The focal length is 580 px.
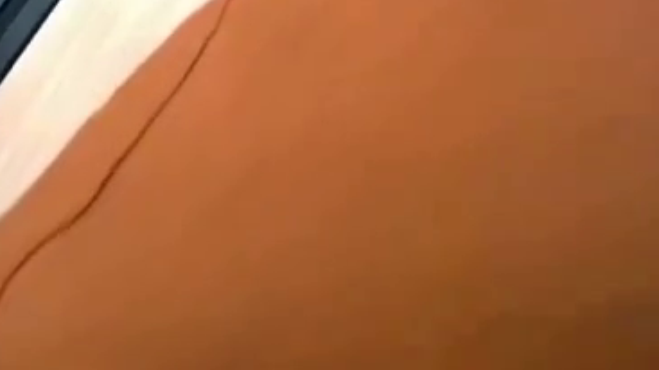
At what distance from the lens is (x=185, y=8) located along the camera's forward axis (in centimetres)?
15.5

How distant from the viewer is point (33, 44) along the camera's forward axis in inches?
5.68

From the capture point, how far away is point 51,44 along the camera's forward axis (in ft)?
0.47

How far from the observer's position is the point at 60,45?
0.14 metres

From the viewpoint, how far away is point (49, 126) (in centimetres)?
13.2

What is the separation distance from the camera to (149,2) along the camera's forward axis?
0.15m
